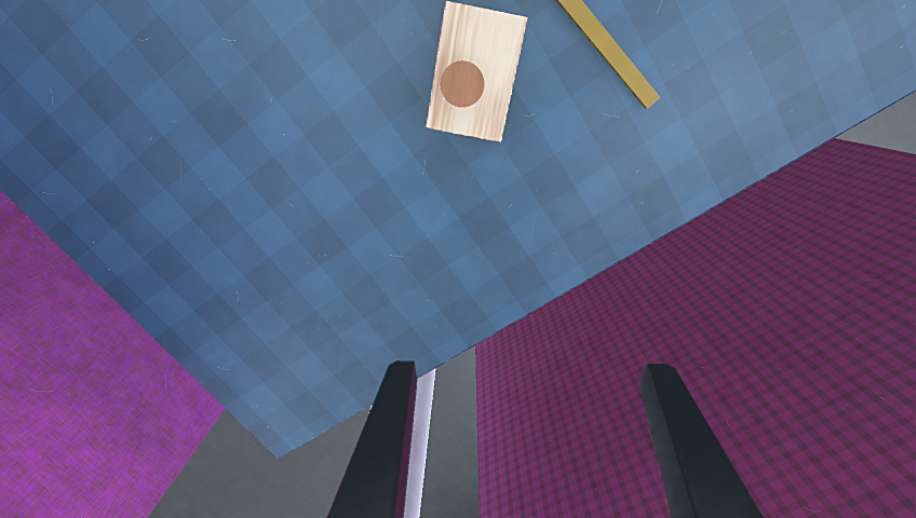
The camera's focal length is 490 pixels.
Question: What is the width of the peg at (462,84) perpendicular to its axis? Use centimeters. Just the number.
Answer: 2.1

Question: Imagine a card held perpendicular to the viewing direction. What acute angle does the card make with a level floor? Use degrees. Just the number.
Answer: 21

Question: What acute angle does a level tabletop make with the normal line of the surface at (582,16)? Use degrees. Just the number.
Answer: 89

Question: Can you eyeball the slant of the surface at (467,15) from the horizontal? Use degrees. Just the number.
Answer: 0

